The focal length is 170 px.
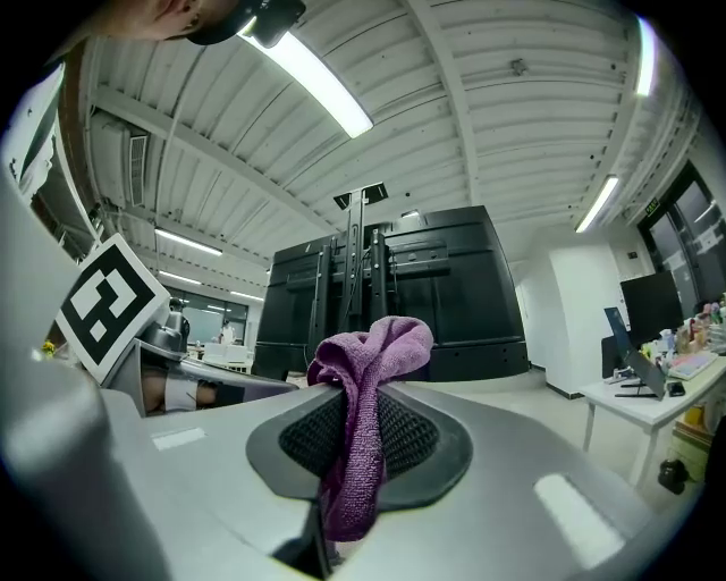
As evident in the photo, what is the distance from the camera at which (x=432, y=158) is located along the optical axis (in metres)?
1.42

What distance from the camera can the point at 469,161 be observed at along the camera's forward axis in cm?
122.3

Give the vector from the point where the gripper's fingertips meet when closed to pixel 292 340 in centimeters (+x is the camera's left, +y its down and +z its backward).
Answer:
(30.9, 15.9, -60.8)

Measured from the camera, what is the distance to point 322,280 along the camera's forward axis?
2.014 feet

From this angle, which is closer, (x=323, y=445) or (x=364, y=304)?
(x=323, y=445)

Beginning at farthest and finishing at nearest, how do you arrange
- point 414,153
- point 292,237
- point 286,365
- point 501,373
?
point 292,237
point 414,153
point 286,365
point 501,373

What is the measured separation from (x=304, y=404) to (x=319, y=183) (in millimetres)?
2217

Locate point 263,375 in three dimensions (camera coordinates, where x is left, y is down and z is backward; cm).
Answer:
(48.5, 39.8, -72.1)

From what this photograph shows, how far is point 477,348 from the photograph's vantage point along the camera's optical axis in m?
0.45

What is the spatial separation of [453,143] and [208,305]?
6279mm

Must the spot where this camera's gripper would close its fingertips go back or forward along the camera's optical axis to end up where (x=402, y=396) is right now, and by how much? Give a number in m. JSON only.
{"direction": "back", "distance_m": 0.022}

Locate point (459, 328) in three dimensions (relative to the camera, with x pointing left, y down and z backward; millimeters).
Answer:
(-312, 114, -506)

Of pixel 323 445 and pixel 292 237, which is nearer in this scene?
pixel 323 445

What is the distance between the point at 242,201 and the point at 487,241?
2708 mm

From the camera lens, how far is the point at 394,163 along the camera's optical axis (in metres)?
1.53

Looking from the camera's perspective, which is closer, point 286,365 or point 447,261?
point 447,261

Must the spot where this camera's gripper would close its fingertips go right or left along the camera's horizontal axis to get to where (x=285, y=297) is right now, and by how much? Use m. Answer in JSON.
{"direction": "left", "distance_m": 0.386}

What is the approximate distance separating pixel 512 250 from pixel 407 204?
2.51 metres

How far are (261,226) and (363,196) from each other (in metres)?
2.47

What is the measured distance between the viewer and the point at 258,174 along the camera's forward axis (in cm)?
147.8

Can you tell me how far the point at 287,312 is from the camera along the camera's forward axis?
0.78 metres

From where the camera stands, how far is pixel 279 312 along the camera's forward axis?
2.633 feet

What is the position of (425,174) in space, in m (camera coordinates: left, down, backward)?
(-0.693, -1.322, -1.617)

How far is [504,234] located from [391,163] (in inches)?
90.40

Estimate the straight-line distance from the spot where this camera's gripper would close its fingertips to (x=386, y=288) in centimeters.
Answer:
42.1

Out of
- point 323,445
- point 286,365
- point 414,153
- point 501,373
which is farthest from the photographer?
point 414,153

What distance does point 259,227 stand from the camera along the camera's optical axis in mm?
2444
